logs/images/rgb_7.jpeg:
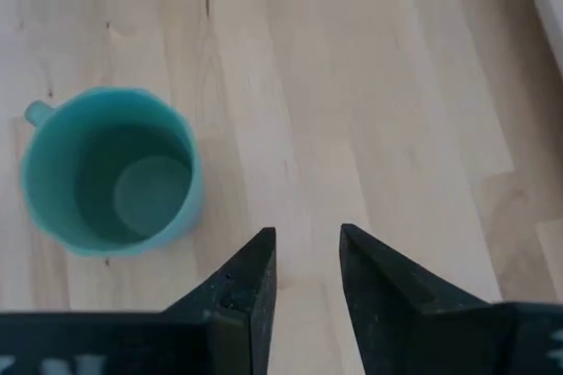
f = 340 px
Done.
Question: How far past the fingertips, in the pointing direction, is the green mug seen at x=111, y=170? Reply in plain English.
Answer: Something like 5.3 inches.

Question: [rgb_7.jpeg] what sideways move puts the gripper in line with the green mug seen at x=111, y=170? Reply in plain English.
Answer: I'd say 5.1 inches left.

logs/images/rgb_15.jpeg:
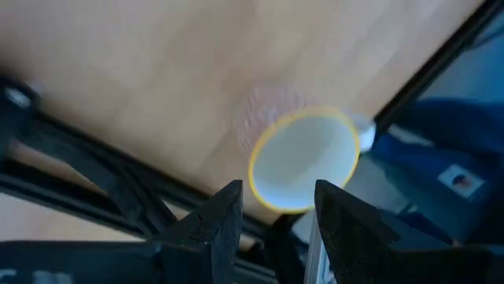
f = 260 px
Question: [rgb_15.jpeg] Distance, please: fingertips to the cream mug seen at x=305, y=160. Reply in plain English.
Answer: Looks like 3.4 inches.

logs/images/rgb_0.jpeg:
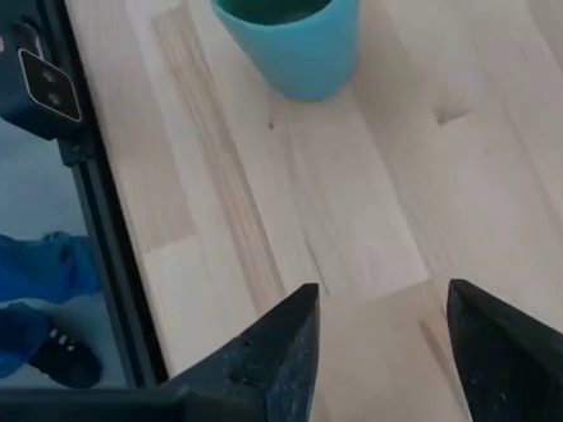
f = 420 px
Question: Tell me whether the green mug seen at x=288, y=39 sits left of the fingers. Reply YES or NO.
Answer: YES

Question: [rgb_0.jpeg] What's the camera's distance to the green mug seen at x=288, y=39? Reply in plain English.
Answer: Approximately 8.7 inches.

